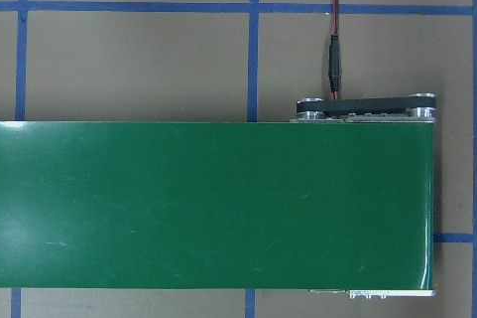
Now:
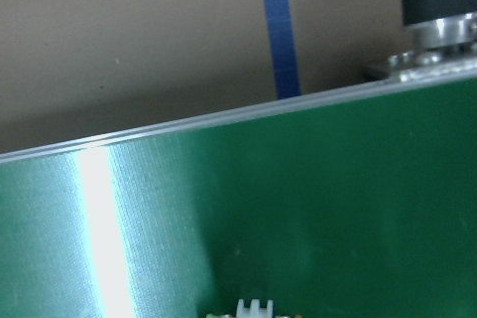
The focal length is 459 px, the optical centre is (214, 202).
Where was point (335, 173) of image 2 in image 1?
[269, 149]
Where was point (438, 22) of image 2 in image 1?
[307, 112]
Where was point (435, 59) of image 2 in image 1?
[304, 119]
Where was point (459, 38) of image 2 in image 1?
[313, 118]
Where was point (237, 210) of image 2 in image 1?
[233, 157]
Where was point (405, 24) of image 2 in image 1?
[297, 112]
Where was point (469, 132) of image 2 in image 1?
[312, 143]
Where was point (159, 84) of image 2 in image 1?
[198, 122]
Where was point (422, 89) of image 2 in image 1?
[299, 126]
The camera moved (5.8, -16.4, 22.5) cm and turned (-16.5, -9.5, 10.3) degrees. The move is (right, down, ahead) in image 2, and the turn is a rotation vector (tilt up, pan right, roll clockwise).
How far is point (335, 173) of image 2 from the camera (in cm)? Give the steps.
Same point in image 1: (269, 149)
Lens distortion: small
Corrected for the turn = (269, 149) rotated by (16.5, 9.5, -10.3) degrees = (332, -16)
Disparity in y = -16 - 173 = -189 px
Pixels from centre = -16 - 202 = -218 px
Depth = (focal length × move down - pixels from centre × move ahead) / disparity = (459 × (-16.4) - (-218) × 22.5) / (-189) = (-7527.6 - (-4905)) / (-189) = -2622.6 / (-189) = 13.9 cm
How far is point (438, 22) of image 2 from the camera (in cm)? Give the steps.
Same point in image 1: (307, 112)
Lens distortion: small
Corrected for the turn = (307, 112) rotated by (16.5, 9.5, -10.3) degrees = (372, -73)
Disparity in y = -73 - 22 = -95 px
Pixels from centre = -73 - 202 = -275 px
Depth = (focal length × move down - pixels from centre × move ahead) / disparity = (459 × (-16.4) - (-275) × 22.5) / (-95) = (-7527.6 - (-6187.5)) / (-95) = -1340.1 / (-95) = 14.1 cm
